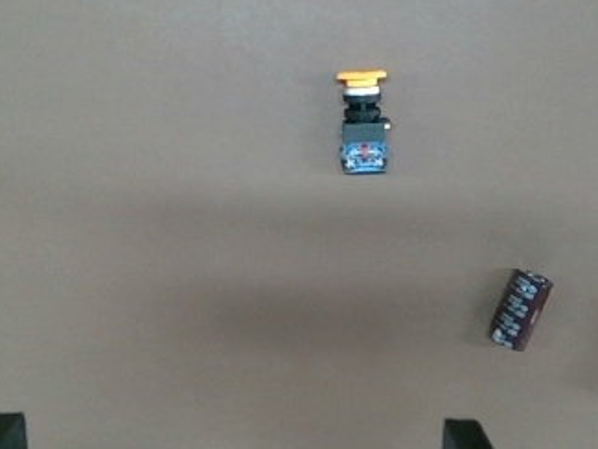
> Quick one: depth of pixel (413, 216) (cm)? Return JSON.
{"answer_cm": 59.1}
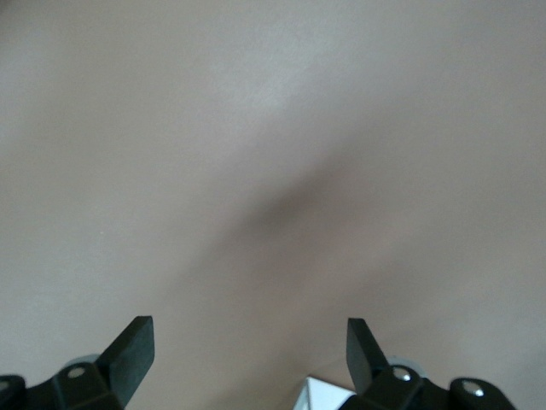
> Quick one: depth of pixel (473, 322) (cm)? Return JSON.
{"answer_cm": 42.9}
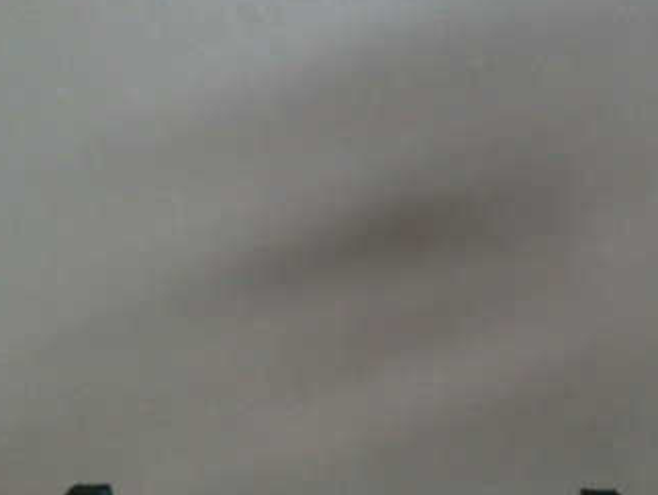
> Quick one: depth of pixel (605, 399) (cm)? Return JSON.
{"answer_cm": 42.1}
